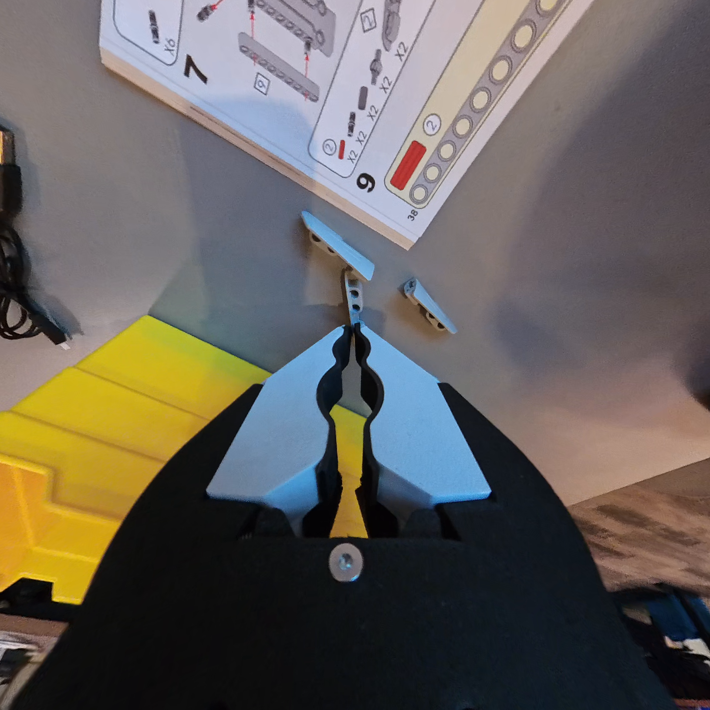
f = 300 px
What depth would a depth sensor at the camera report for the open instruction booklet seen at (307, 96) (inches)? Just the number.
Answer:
4.0
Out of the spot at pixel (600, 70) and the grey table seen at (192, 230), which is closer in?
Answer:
spot at pixel (600, 70)
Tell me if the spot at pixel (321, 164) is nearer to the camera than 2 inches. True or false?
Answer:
false
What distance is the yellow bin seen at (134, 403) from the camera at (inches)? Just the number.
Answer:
5.1
